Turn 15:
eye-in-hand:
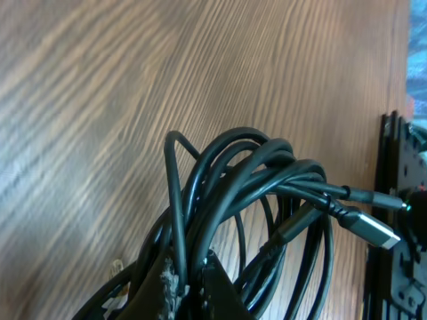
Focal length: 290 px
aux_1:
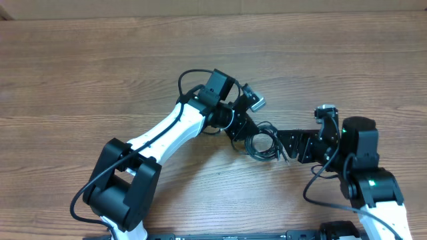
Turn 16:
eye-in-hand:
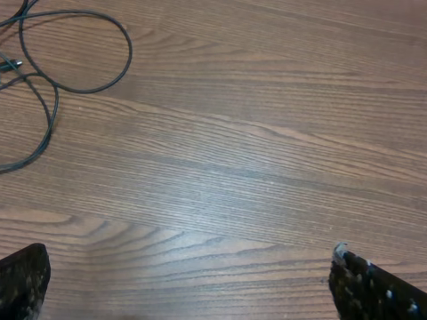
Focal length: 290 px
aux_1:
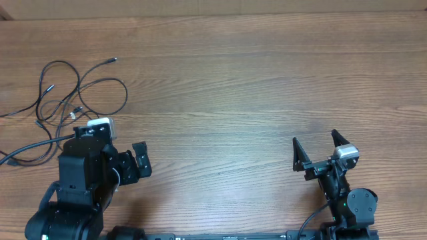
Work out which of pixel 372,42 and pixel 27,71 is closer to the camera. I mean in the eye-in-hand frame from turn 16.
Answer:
pixel 27,71
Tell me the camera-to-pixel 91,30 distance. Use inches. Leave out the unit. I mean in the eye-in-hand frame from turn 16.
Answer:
15.9
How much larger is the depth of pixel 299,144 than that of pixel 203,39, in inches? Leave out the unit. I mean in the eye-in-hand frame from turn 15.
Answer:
1.8
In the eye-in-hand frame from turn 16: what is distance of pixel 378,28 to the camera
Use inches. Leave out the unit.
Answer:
20.4
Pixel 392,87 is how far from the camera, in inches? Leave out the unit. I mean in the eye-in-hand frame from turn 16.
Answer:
19.1
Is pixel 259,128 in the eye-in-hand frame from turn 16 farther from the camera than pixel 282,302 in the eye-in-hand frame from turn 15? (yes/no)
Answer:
Yes
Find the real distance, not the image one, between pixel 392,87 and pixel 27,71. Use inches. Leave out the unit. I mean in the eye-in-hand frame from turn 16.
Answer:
21.7
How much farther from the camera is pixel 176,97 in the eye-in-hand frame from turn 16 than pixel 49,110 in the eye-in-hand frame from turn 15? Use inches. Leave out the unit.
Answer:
9.0
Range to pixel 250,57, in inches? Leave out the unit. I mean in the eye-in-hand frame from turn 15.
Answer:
11.5
